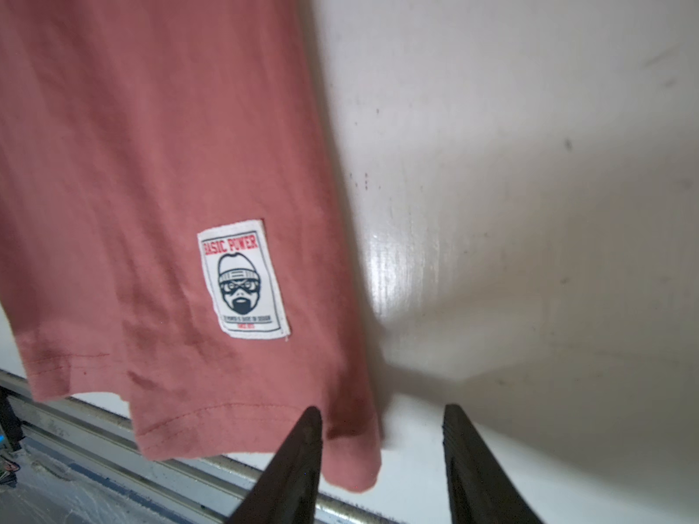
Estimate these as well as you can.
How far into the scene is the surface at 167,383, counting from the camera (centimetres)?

Estimated at 14.3 centimetres.

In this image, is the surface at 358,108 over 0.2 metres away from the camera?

no

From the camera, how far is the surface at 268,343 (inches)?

Depth: 4.6 inches.

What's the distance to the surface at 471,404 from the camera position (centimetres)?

9.5 centimetres.

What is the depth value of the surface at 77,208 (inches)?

The surface at 77,208 sits about 5.6 inches away.

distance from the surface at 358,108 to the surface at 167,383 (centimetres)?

13.8 centimetres or so.

